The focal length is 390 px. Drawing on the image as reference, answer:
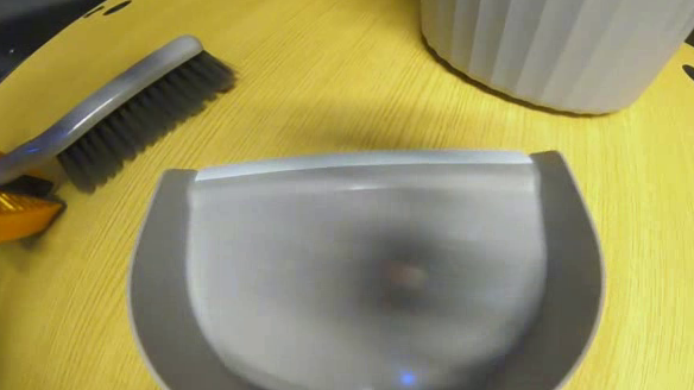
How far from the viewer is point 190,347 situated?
0.459 ft

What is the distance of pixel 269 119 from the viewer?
8.97 inches

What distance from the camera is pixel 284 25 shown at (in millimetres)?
303

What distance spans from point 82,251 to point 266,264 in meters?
0.124

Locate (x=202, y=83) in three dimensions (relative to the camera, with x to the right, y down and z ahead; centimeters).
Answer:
(-9.8, -9.2, 24.4)

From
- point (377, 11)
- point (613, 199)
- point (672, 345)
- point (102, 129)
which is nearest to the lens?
point (672, 345)

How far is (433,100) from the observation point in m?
0.225

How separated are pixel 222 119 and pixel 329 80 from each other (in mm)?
74

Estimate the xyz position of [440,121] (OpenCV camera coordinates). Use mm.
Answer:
(53, -50, 214)

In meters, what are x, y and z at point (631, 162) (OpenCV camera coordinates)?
(0.172, -0.035, 0.187)

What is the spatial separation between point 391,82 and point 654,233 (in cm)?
18.7

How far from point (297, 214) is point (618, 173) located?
0.603 feet

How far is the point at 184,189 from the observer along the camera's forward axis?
0.190 meters

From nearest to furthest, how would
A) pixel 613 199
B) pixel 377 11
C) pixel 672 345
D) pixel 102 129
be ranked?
pixel 672 345
pixel 613 199
pixel 102 129
pixel 377 11

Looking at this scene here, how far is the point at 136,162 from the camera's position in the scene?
223mm

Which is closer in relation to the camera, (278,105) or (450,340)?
(450,340)

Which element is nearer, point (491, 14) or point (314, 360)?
point (314, 360)

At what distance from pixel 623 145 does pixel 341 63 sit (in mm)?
195

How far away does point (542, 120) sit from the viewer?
21.1 centimetres

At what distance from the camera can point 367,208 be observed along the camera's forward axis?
18.3 centimetres

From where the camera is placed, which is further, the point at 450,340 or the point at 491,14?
the point at 491,14

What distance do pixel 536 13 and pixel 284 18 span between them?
22.6cm

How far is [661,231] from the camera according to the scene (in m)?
0.158
